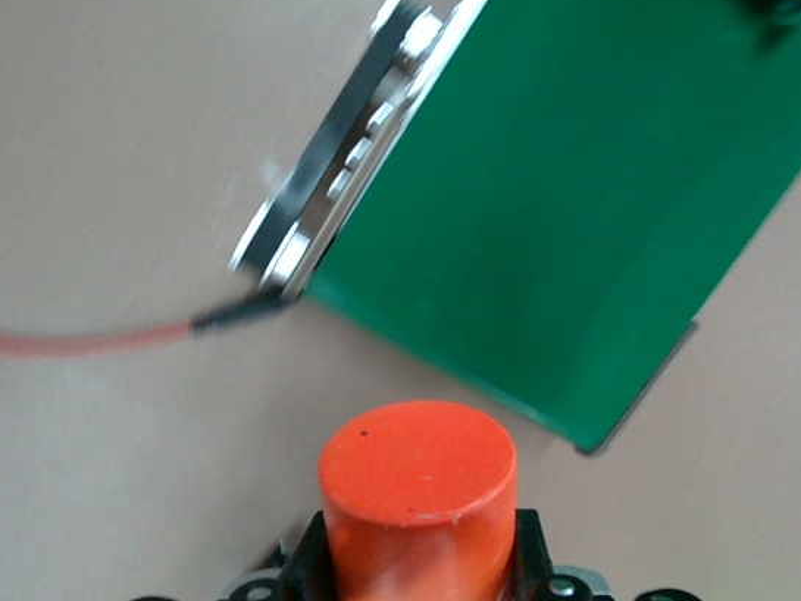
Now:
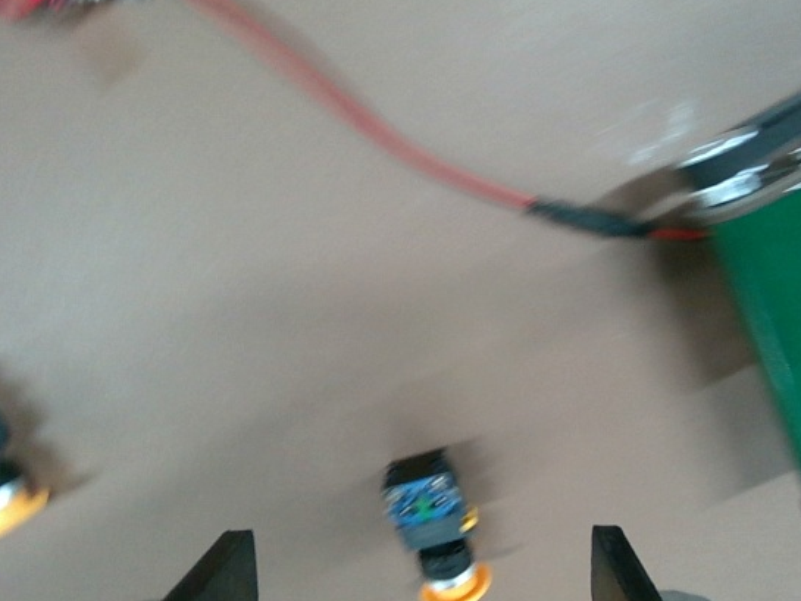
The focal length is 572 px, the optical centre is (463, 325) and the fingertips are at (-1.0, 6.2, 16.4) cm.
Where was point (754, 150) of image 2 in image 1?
[292, 205]
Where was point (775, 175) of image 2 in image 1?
[316, 223]
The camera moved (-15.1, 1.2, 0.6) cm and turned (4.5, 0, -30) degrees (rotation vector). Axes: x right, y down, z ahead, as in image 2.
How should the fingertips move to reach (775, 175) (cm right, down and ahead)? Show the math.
In image 1: (316, 223)
Lens distortion: small
With the camera's turn undone = (316, 223) rotated by (-4.5, 0, 30) degrees = (376, 208)
Shift in x = 376 − 775 = -399 px
Pixels from centre = 376 − 463 = -87 px
Depth = (focal length × move right − pixels from centre × move ahead) ÷ shift = (572 × (-15.1) − (-87) × 0.6) ÷ (-399) = (-8637.2 − (-52.2)) ÷ (-399) = -8585 ÷ (-399) = 21.5 cm
Right of the camera ≈ 11.9 cm
Down from the camera ≈ -5.7 cm
From the fingertips = (right, down, depth) − fingertips = (11.9, -5.7, 21.5) − (-1.0, 6.2, 16.4) = (12.9, -11.9, 5.1) cm
Would the fingertips close on that exact spot? no
